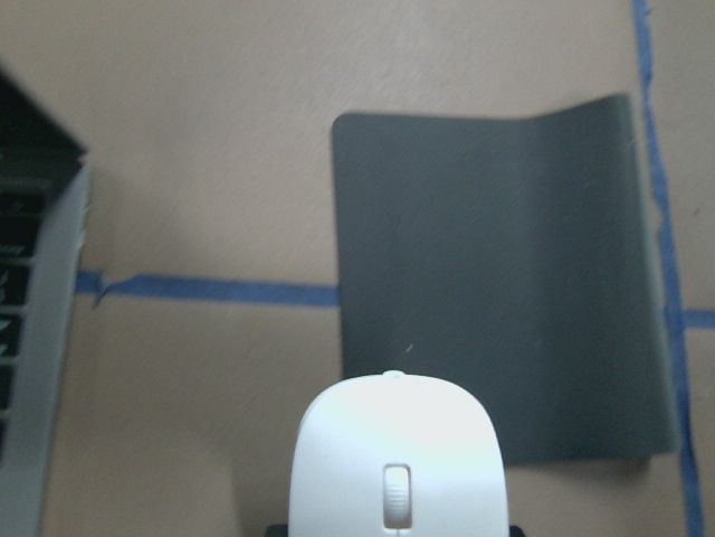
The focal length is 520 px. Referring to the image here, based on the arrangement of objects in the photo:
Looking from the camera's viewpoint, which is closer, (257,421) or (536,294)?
(257,421)

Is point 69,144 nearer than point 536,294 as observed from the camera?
Yes

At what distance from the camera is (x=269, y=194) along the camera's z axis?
0.774 ft

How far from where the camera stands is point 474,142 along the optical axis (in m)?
0.26

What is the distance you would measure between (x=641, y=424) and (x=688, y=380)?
0.05m

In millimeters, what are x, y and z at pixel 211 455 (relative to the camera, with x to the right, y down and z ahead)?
(-58, 73, 205)

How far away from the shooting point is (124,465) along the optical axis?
0.650ft

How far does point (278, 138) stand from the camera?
0.24m

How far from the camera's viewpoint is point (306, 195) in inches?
9.42

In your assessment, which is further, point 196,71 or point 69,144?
point 196,71

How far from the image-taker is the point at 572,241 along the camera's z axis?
0.25m

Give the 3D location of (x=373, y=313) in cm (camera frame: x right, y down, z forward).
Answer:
(0.7, 1.9, 23.0)

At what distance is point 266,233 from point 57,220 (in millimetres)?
84

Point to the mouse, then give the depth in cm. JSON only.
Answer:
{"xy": [391, 459], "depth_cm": 13.5}

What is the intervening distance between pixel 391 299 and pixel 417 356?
0.03 meters

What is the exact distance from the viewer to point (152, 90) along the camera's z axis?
23.7 centimetres

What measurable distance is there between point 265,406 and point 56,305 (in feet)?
0.30

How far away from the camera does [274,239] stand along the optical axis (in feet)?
0.76
